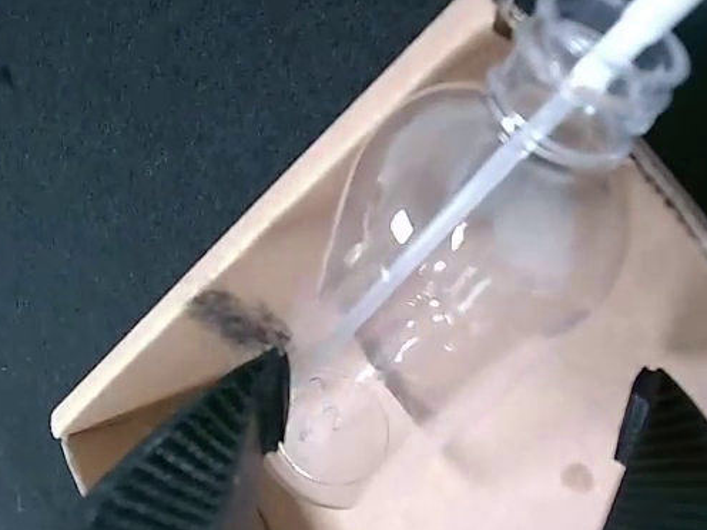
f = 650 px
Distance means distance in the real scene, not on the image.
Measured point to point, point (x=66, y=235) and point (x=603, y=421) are 21.1 centimeters apart.
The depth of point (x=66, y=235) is 25.9 centimeters.
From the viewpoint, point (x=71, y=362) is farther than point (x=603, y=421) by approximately 12.6 centimeters.
